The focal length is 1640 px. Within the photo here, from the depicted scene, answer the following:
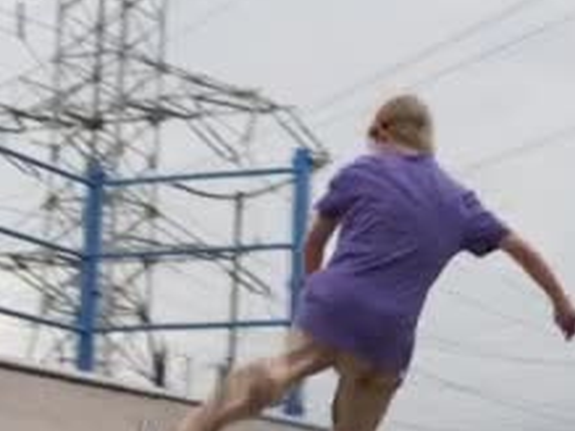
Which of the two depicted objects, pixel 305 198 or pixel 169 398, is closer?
pixel 169 398

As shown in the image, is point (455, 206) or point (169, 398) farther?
point (169, 398)

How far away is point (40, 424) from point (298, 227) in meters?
2.78

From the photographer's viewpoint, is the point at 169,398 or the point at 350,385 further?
the point at 169,398

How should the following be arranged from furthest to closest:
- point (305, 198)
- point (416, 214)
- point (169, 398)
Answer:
point (305, 198) → point (169, 398) → point (416, 214)

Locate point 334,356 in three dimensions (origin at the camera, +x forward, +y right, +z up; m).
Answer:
(4.90, 0.14, -0.42)

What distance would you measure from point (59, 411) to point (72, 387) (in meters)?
0.21

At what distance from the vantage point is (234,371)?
5008 mm

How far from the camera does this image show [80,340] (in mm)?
7610

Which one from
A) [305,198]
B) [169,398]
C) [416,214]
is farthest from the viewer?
[305,198]

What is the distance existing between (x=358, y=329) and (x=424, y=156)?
2.15 ft

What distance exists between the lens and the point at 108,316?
8805 mm

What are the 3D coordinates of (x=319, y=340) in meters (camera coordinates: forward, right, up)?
(4.89, 0.09, -0.37)

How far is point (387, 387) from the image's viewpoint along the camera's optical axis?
16.4 feet

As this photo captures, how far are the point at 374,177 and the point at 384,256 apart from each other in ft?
0.87

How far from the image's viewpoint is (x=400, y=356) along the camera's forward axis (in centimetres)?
492

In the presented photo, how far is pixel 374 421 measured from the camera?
5.02 meters

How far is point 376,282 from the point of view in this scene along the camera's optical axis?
4862 mm

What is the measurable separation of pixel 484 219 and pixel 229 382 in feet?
3.06

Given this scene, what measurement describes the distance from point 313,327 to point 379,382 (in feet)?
0.89

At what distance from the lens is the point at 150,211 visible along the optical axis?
30.0m

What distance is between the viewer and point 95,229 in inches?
308

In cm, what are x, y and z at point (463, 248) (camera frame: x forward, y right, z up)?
(507, 55, -10)
